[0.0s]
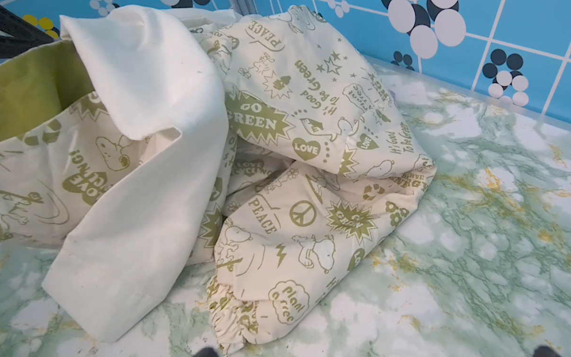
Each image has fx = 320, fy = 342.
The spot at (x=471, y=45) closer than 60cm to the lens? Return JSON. {"value": true}
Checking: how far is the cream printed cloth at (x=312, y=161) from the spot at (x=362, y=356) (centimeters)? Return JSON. {"value_cm": 18.9}
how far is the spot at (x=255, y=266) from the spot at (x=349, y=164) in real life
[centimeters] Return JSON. {"value_cm": 13.7}
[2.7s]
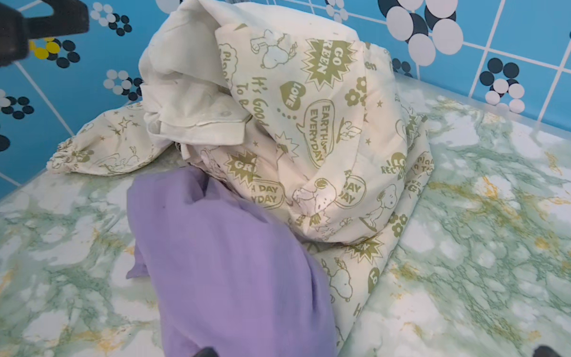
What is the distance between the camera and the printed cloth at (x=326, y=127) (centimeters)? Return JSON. {"value_cm": 35.0}
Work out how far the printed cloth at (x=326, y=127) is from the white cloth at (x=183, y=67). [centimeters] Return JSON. {"value_cm": 16.8}
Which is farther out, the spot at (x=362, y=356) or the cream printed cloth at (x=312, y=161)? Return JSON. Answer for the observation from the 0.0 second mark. {"value": "cream printed cloth at (x=312, y=161)"}
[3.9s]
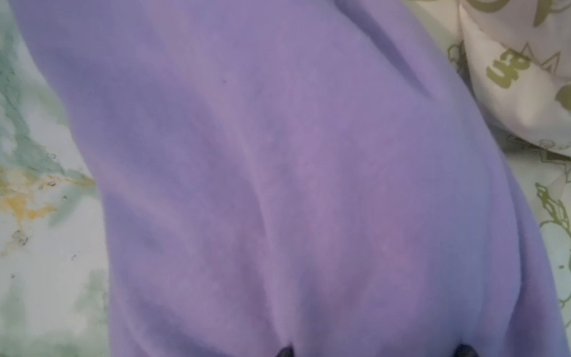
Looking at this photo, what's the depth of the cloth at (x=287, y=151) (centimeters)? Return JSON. {"value_cm": 8.8}
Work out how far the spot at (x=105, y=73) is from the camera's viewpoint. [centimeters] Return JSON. {"value_cm": 13.9}
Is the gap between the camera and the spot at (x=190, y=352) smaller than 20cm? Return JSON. {"value": true}
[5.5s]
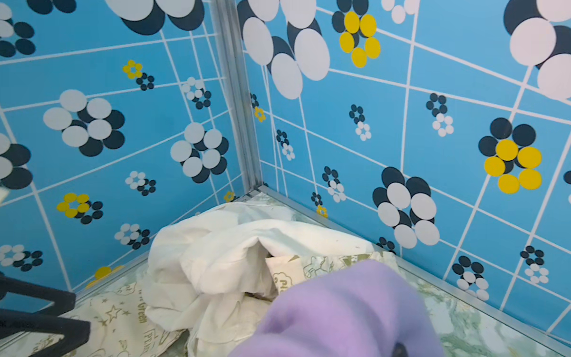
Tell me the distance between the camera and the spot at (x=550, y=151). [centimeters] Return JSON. {"value_cm": 37.8}
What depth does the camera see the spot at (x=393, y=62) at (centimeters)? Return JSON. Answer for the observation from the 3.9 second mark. {"value_cm": 9.1}
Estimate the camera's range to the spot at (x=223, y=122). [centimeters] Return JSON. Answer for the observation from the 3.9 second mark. {"value_cm": 10.4}
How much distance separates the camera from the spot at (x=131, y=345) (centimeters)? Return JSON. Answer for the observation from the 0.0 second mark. {"value_cm": 38.6}
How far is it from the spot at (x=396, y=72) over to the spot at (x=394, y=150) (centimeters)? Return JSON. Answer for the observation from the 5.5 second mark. {"value_cm": 13.8}
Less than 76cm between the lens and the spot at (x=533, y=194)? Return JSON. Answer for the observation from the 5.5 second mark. {"value": true}
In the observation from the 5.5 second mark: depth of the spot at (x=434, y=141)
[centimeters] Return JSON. {"value_cm": 51.2}
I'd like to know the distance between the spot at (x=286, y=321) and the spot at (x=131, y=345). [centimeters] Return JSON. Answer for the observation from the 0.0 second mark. {"value_cm": 17.0}
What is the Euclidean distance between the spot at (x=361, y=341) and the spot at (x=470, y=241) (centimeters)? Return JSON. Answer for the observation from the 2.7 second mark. {"value_cm": 16.6}
